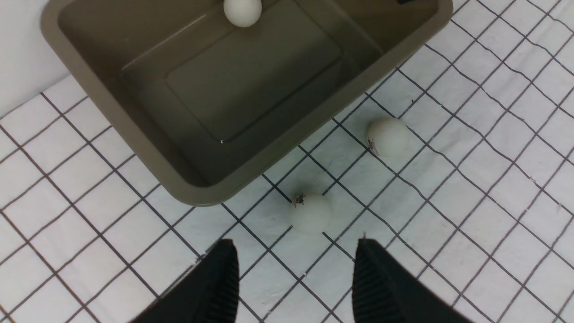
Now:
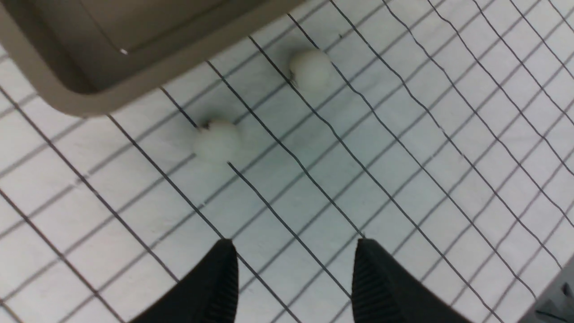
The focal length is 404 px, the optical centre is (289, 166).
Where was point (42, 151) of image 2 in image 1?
[165, 235]
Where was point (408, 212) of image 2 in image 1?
[511, 270]
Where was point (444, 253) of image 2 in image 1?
[558, 312]
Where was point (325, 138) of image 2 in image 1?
[412, 200]
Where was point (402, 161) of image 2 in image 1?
[495, 216]
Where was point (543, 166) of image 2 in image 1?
out of view
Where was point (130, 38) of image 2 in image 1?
[227, 130]
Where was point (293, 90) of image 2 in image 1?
[374, 158]
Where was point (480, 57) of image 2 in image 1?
[560, 102]
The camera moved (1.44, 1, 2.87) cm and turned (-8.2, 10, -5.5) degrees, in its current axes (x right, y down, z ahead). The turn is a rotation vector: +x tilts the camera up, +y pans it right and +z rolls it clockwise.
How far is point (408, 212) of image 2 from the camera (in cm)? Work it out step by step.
Same point in image 1: (511, 270)
Lens distortion: small
Without the rotation = (511, 270) rotated by (8.2, -10, 5.5) degrees = (415, 220)
Shift in y = 220 − 212 = 8 px, too small to triangulate
Estimated depth ≈ 39.8 cm
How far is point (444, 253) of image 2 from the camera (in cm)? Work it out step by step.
Same point in image 1: (558, 312)
Lens distortion: small
Without the rotation = (558, 312) rotated by (8.2, -10, 5.5) degrees = (447, 258)
Shift in y = 258 − 253 = 5 px, too small to triangulate
Estimated depth ≈ 40.2 cm
